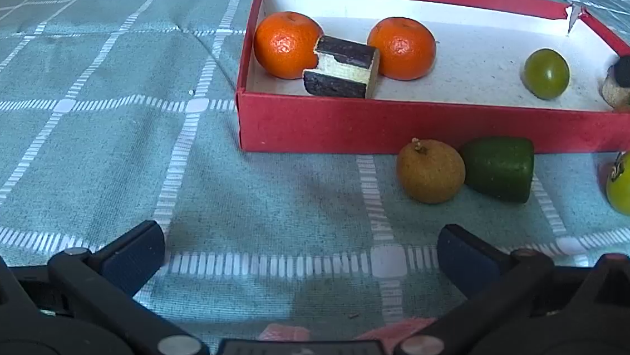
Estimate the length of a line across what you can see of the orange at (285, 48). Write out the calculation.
Actual span ~ 4.0 cm
Opposite edges: (281, 77), (292, 12)
Span in pixels = sqrt((292 - 281)**2 + (77 - 12)**2) = 66 px
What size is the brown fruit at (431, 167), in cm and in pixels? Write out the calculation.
Actual span ~ 2.7 cm
Opposite edges: (431, 140), (431, 203)
Span in pixels = 203 - 140 = 63 px
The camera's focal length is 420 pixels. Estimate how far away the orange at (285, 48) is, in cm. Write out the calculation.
Depth = focal length * actual span / span in pixels = 420 * 4.0 / 66 = 25.5 cm
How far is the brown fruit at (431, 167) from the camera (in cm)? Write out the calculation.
Depth = focal length * actual span / span in pixels = 420 * 2.7 / 63 = 18.0 cm
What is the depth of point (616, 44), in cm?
29.1
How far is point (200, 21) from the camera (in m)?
0.33
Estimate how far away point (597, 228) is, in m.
0.16
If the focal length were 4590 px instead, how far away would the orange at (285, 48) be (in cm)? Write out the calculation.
Depth = focal length * actual span / span in pixels = 4590 * 4.0 / 66 = 278.2 cm
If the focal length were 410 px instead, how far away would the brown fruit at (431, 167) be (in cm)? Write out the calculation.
Depth = focal length * actual span / span in pixels = 410 * 2.7 / 63 = 17.6 cm
